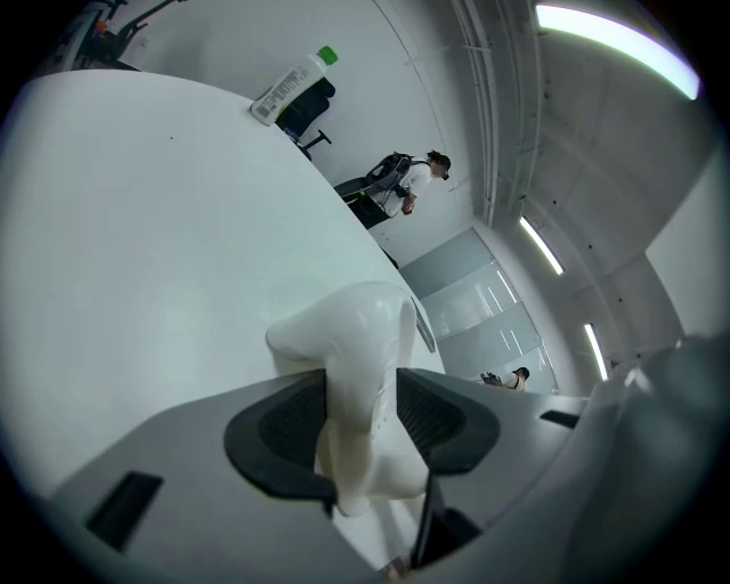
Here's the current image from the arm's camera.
<question>Compute the depth of the point at x=339, y=142 in camera coordinates. Answer in feet.</question>
<answer>6.0</answer>
<question>Give me the range from the camera to the point at x=299, y=365. Answer in feet.</question>
<answer>0.4</answer>
<question>Depth check: is the point at x=365, y=203 in front of the point at x=424, y=194 from the camera's point of view? Reply YES or NO.</question>
<answer>YES</answer>
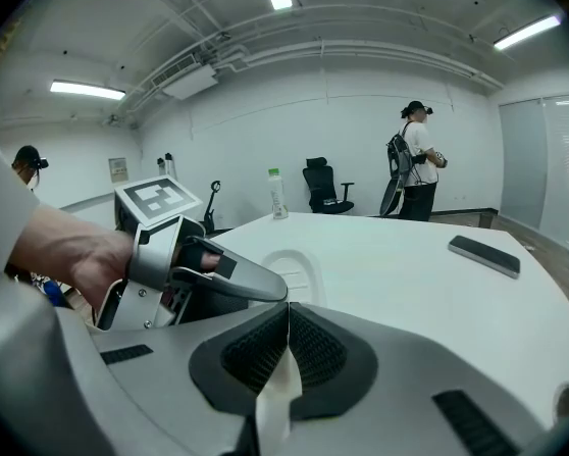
<question>Compute the depth of the point at x=397, y=233 in camera coordinates. Answer in feet.</question>
<answer>1.2</answer>
<question>Give me the range from the camera to the point at x=219, y=149. Answer in feet.</question>
<answer>8.3</answer>
<question>Depth check: is the point at x=220, y=232 in front of the point at x=257, y=97 from the camera's point of view? Reply YES or NO.</question>
<answer>NO</answer>
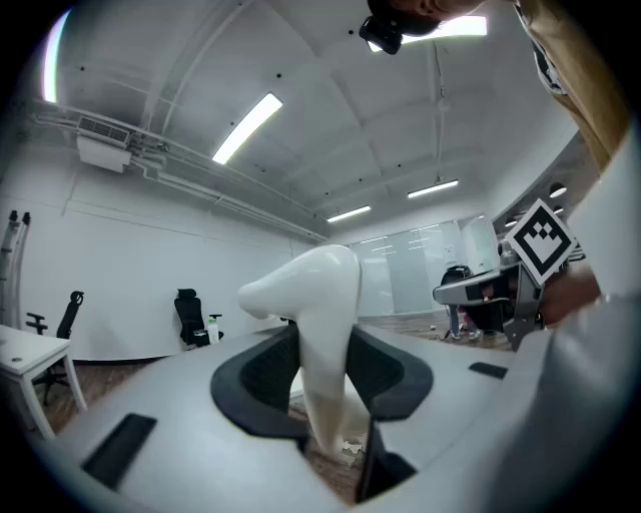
<question>Compute the depth of the point at x=389, y=210 in camera coordinates. Answer in feet.</question>
<answer>14.6</answer>
<question>Give me the range from the camera to the point at x=240, y=247. Answer in feet.</question>
<answer>10.2</answer>
<question>Depth check: is the point at x=197, y=322 in front of the point at x=401, y=245 from the camera's point of view? Reply YES or NO.</question>
<answer>YES</answer>
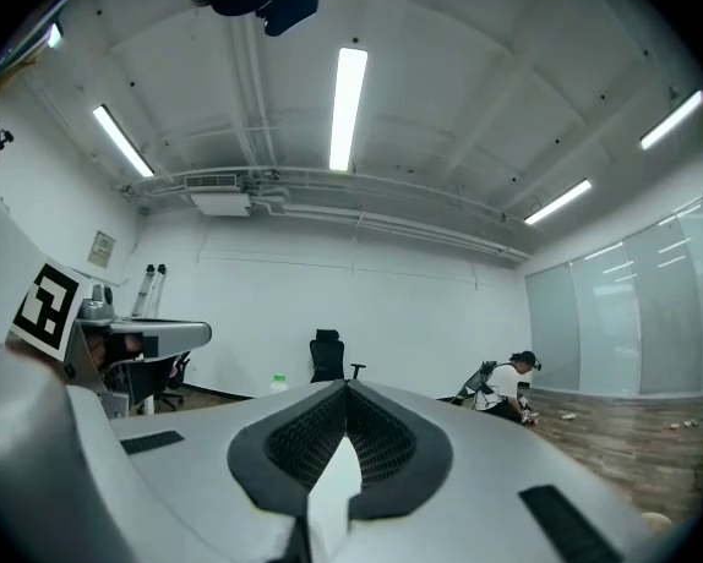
<question>Compute the depth of the point at x=435, y=362 in camera coordinates. Answer in feet.</question>
<answer>8.9</answer>
<question>Give me the range from the camera to the point at x=218, y=252. Answer in feet.</question>
<answer>8.5</answer>
<question>Depth check: is the point at x=385, y=193 in front of the point at x=338, y=129 from the camera's point of view? Reply YES or NO.</question>
<answer>NO</answer>
